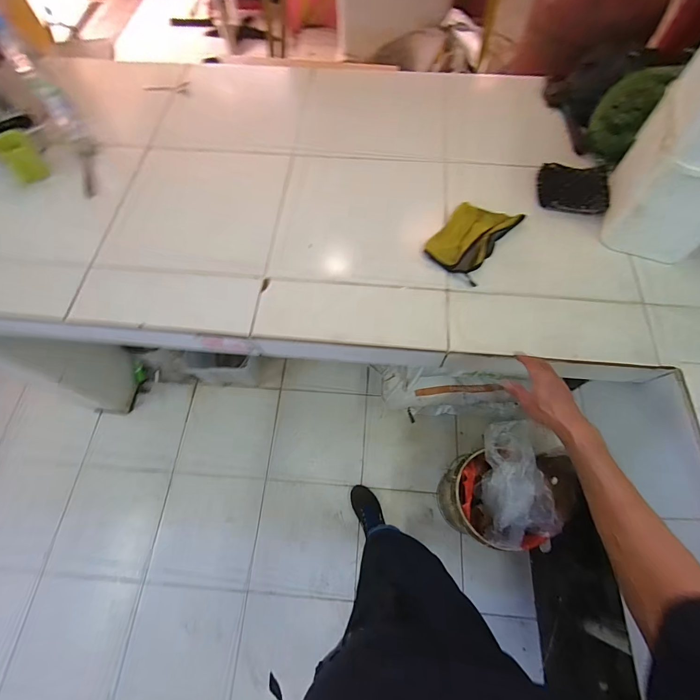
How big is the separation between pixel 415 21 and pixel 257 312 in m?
2.36

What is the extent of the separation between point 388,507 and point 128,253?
123.2 centimetres

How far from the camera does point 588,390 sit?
886 millimetres

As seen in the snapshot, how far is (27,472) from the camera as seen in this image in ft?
4.78

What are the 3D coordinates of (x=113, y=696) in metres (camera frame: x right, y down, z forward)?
(-0.787, 1.156, 1.089)

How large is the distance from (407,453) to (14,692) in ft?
5.21

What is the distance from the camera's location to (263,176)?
2.946ft

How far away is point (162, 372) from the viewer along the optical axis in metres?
1.47

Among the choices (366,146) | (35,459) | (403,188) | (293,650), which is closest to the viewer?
(403,188)

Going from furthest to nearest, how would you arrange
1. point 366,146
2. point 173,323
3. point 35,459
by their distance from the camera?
point 35,459
point 366,146
point 173,323

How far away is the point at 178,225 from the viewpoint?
2.775ft

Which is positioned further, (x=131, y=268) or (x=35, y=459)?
(x=35, y=459)

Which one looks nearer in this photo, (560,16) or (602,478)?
(602,478)

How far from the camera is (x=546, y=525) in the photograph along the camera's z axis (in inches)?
38.77

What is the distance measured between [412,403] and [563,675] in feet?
3.31

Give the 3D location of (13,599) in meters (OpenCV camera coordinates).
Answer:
(-1.346, 0.999, 1.325)

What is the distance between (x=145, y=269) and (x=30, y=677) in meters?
1.50

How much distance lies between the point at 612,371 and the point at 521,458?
0.32 m

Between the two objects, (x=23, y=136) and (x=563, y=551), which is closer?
(x=23, y=136)

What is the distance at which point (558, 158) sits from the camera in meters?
0.87

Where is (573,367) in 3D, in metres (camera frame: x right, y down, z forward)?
(0.575, 0.049, 0.886)

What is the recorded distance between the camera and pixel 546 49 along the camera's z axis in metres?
1.11

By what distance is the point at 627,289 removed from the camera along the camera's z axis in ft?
2.40
